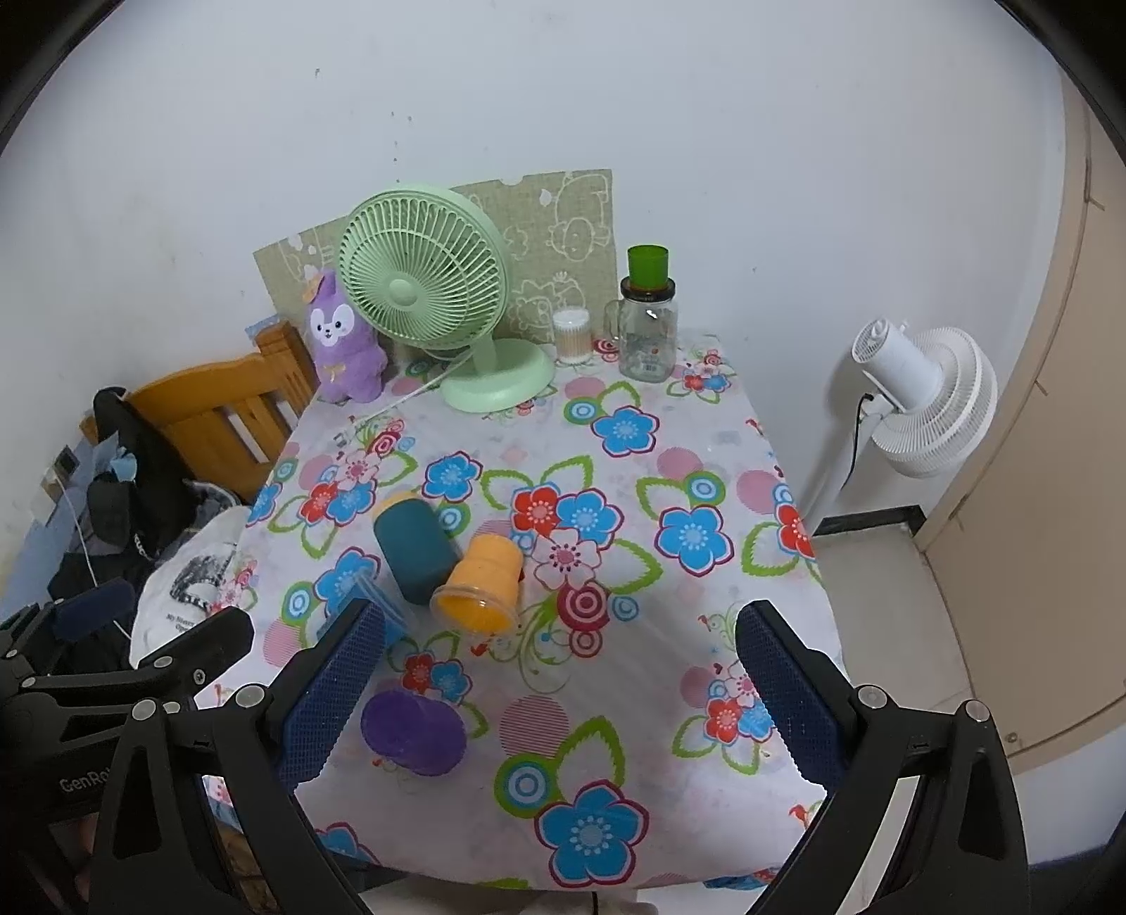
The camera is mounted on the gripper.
Given the green fan seen at <424, 268> and the orange cup seen at <478, 595>, the farther one from the lens is the green fan.
The range from the camera to the green lid seen at <647, 258> is 47.6 cm.
The orange cup seen at <478, 595> measures 6.0 cm across.
Along the camera's viewing axis, the purple plush toy seen at <350, 360> is 60.5 cm out.
